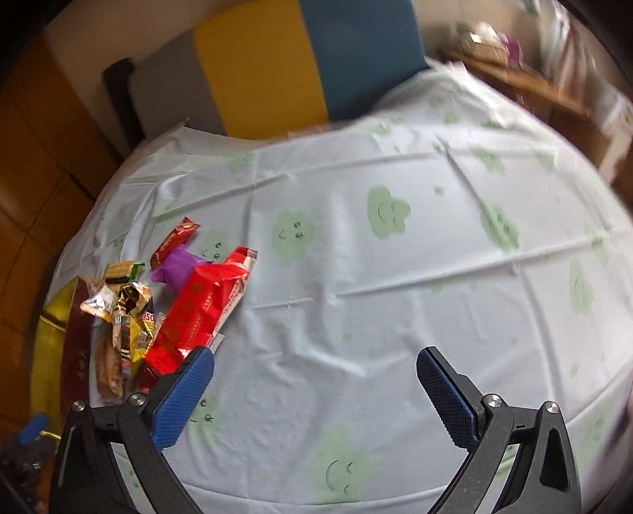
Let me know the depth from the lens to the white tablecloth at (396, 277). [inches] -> ~7.6 in.
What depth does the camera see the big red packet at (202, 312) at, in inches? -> ~7.1 in.
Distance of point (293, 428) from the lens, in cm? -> ~15.0 cm.
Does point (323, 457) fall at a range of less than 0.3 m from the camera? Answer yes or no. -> Yes.
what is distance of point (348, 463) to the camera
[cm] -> ~12.9 cm.
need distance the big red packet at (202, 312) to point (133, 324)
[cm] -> ~7.6 cm.
